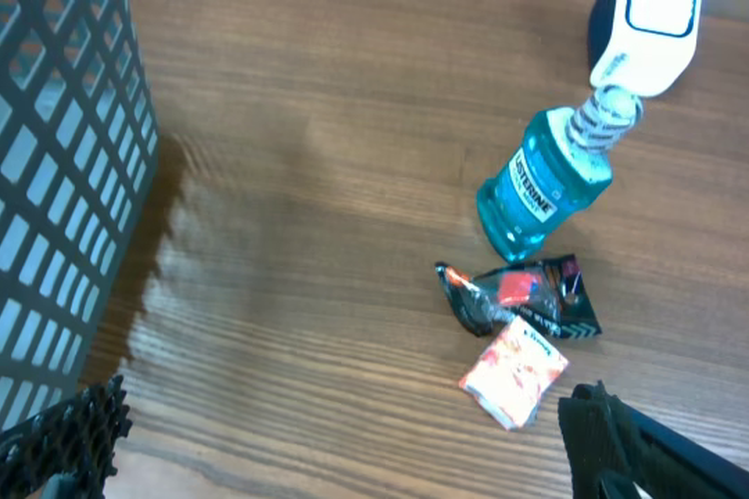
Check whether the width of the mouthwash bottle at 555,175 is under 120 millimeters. Yep.
